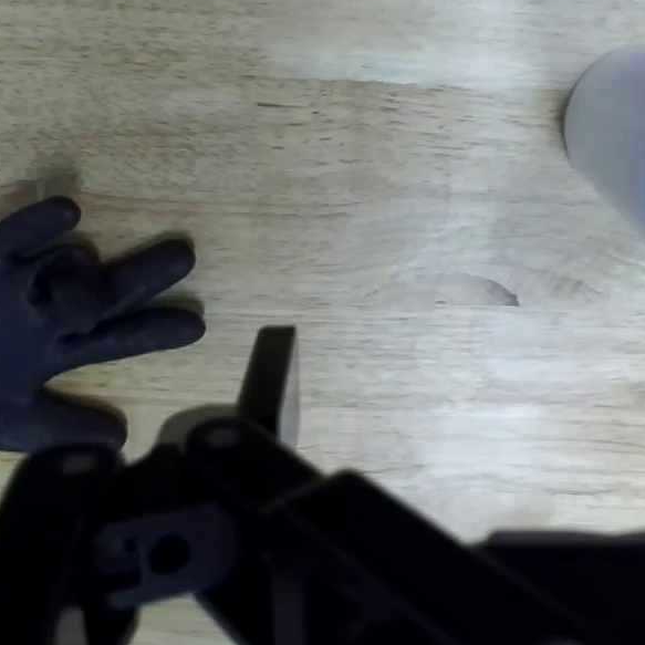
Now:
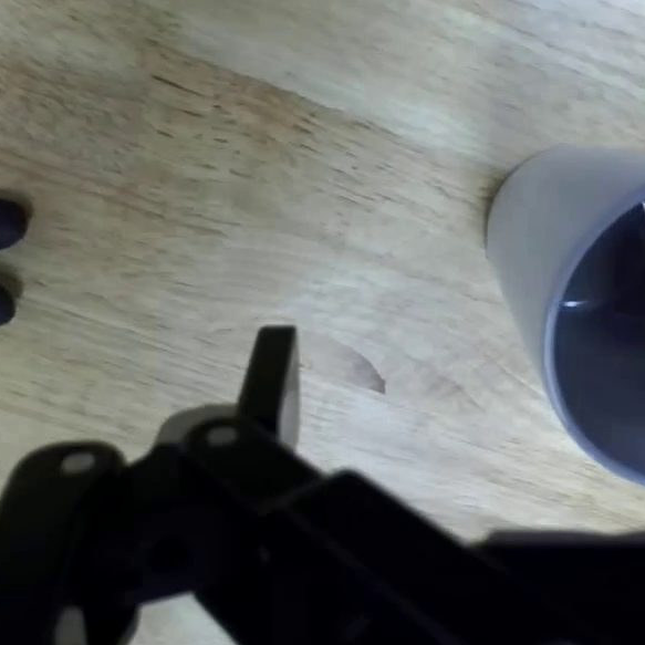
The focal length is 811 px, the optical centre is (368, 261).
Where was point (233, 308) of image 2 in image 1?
[374, 272]
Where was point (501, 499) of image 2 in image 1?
[642, 365]
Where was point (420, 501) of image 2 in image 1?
[574, 386]
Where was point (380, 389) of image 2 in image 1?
[514, 303]
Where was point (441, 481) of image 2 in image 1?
[586, 365]
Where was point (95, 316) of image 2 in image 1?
[266, 312]
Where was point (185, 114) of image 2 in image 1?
[290, 126]
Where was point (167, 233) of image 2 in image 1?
[304, 228]
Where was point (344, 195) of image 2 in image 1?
[438, 152]
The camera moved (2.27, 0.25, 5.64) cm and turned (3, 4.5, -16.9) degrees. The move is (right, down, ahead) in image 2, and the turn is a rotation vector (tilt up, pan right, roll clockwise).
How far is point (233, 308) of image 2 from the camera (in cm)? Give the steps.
Match in image 1: (374, 272)
Lens distortion: small
Corrected for the turn = (374, 272) rotated by (-3, -4.5, 16.9) degrees = (301, 306)
Shift in x = 301 - 233 = 68 px
Pixels from centre = 301 - 368 = -67 px
Depth = (focal length * move right - pixels from centre * move ahead) / shift = (811 * 2.27 - (-67) * 5.64) / 68 = (1840.97 - (-377.88)) / 68 = 2218.85 / 68 = 32.6 cm
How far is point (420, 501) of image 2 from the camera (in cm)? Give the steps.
Match in image 1: (574, 386)
Lens distortion: small
Corrected for the turn = (574, 386) rotated by (-3, -4.5, 16.9) degrees = (459, 472)
Shift in x = 459 - 420 = 39 px
Pixels from centre = 459 - 368 = 91 px
Depth = (focal length * move right - pixels from centre * move ahead) / shift = (811 * 2.27 - 91 * 5.64) / 39 = (1840.97 - 513.24) / 39 = 1327.73 / 39 = 34.0 cm
